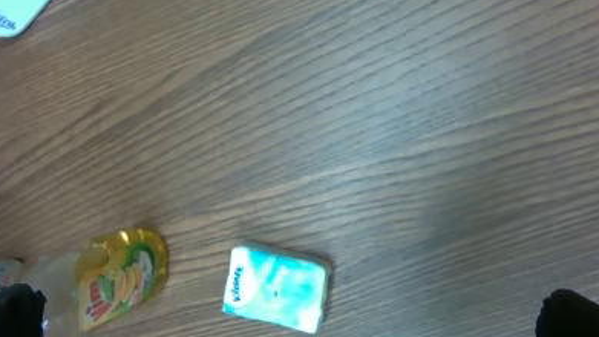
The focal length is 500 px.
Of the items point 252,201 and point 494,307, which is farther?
point 252,201

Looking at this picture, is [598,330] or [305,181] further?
[305,181]

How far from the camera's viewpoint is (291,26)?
0.390 m

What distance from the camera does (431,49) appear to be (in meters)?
0.366

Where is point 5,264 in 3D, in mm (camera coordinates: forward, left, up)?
(442, 258, -83)

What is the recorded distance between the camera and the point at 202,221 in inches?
16.35

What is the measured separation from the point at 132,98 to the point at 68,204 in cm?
11.2

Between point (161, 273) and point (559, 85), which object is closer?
point (559, 85)

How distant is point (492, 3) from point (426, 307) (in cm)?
22.9

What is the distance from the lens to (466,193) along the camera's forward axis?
0.365m

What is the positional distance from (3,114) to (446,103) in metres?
0.395

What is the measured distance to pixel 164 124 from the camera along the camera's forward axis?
0.420 meters

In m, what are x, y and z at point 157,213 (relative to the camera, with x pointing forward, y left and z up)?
(0.425, 0.120, -0.038)

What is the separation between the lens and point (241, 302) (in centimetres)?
38.1

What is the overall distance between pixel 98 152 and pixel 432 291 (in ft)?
0.986

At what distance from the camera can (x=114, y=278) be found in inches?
13.86

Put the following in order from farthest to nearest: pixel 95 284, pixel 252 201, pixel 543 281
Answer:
pixel 252 201, pixel 543 281, pixel 95 284

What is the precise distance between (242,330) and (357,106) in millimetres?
202

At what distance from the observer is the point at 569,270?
13.80 inches

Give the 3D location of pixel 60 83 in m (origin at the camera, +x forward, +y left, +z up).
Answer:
(0.443, 0.215, 0.077)

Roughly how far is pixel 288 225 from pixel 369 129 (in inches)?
3.91

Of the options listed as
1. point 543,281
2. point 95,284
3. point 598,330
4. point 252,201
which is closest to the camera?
point 598,330

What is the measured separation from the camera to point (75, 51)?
0.438m
